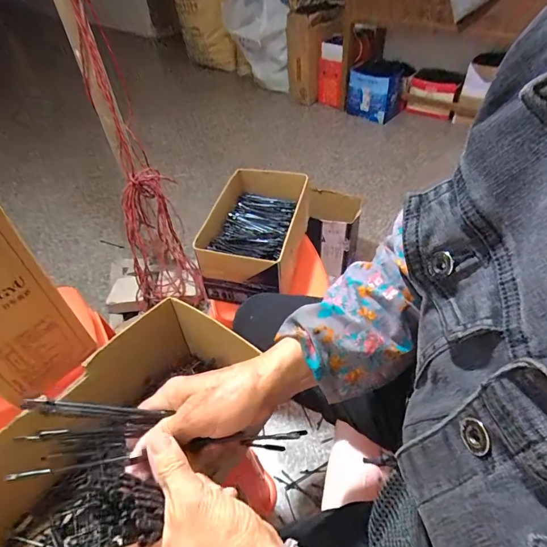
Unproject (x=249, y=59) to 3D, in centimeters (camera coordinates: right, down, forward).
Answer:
(-12.4, -113.0, 199.1)

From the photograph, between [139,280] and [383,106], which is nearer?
[139,280]

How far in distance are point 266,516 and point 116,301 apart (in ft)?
2.181

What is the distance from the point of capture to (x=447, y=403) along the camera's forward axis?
8.22 inches

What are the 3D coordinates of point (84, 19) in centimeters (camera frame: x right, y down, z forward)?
(-32.3, -43.5, 64.7)

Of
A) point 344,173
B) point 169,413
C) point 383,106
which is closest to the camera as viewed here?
point 169,413

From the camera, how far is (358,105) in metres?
1.949

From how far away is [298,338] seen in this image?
0.317m

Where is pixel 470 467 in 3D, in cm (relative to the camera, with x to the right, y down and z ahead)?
(9.3, 9.2, 17.8)

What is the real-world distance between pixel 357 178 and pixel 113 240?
3.288ft

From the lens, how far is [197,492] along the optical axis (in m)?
0.235

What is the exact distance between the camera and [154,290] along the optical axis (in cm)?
107.9

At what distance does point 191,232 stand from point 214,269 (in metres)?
0.787

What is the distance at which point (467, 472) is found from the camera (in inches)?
7.02

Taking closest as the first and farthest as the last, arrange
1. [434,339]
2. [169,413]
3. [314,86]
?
[434,339]
[169,413]
[314,86]

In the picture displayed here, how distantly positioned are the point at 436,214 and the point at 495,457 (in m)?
0.132

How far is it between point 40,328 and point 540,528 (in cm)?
64.8

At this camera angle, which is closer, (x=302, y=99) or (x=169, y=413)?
(x=169, y=413)

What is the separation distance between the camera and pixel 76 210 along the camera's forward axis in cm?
146.0

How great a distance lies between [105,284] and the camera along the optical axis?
4.068 ft

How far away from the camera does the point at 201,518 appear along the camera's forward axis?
22.3 cm

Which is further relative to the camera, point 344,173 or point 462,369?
point 344,173

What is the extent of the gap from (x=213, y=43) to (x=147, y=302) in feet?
5.492
